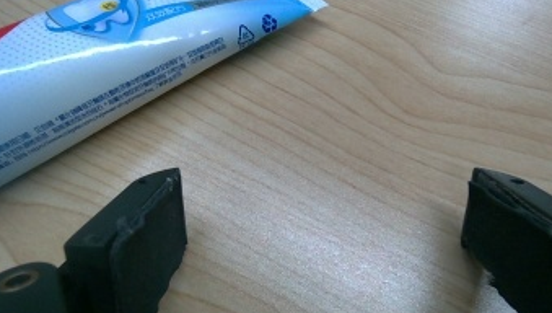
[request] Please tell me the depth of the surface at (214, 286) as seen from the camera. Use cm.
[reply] 9.8 centimeters or so.
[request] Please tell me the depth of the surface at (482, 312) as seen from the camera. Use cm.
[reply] 9.0 centimeters or so.
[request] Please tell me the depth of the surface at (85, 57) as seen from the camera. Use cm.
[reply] 10.7 centimeters or so.
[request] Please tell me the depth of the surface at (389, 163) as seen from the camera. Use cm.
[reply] 11.4 centimeters or so.
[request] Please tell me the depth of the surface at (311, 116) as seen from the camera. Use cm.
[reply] 12.5 centimeters or so.
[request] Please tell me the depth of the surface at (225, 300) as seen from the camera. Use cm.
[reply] 9.6 centimeters or so.
